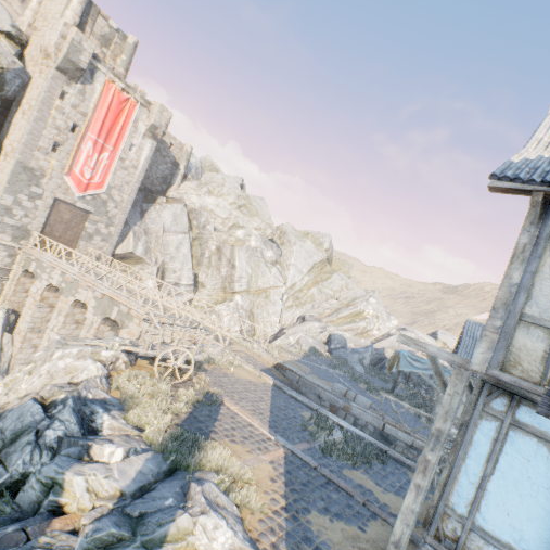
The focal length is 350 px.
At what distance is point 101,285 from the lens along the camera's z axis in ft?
70.6

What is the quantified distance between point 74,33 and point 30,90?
4.79 meters

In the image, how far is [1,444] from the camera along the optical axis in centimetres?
654

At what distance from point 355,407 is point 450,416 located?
1103cm

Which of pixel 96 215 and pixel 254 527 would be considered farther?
pixel 96 215

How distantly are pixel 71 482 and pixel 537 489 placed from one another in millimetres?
6941

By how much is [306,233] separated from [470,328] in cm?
2725

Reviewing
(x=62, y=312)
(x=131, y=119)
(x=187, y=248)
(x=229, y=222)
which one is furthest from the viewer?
(x=229, y=222)

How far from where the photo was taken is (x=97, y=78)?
1032 inches

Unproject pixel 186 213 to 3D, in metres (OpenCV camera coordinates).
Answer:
(-9.26, -6.49, 37.49)

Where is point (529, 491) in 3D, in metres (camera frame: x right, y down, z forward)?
(3.86, 3.28, 4.94)

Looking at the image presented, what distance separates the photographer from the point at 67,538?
446 cm

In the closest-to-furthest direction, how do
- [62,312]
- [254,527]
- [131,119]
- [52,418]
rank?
[254,527], [52,418], [62,312], [131,119]

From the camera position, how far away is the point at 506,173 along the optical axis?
545 centimetres

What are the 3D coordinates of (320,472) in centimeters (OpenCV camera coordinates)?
(119, 508, 874)

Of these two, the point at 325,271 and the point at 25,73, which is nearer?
the point at 25,73

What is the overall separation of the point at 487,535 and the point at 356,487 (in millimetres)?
4064

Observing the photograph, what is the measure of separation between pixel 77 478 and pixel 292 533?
3772 millimetres

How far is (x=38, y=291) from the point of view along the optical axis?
24.3 m

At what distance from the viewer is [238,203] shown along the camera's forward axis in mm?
42109

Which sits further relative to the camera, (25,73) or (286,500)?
(25,73)

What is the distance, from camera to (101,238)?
99.7ft

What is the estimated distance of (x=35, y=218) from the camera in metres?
25.8
